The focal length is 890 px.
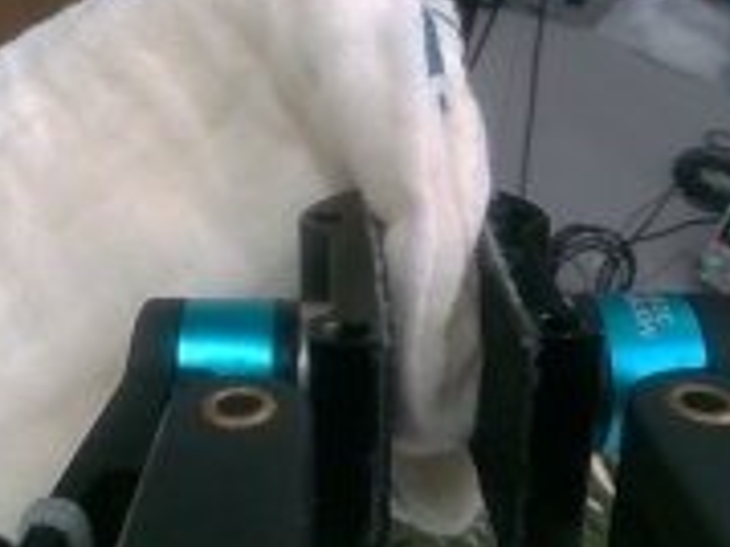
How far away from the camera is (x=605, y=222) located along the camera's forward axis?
166.7cm

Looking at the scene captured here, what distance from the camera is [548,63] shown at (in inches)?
81.90

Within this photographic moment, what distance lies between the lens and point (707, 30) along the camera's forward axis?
229.8 centimetres

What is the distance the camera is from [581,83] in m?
2.03

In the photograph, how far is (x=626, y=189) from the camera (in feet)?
5.74

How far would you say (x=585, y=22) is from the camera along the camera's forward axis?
7.408 ft
